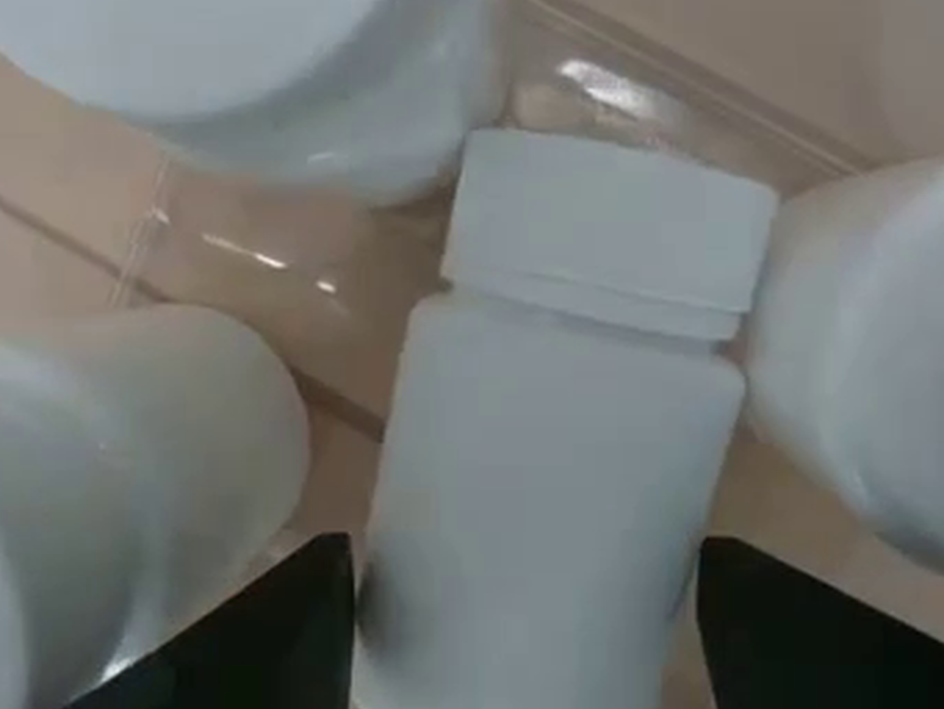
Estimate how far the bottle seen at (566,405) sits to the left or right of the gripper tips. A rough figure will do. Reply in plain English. The lateral move that lines the hand up with the bottle seen at (566,405) is 3 mm right.
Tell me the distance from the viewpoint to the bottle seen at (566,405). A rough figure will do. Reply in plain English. The distance between the camera and the bottle seen at (566,405) comes out to 98 mm.
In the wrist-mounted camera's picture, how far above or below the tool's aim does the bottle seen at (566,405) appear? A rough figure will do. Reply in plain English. In the wrist view, the vertical jog that puts the tool tip in line with the bottle seen at (566,405) is 23 mm up.
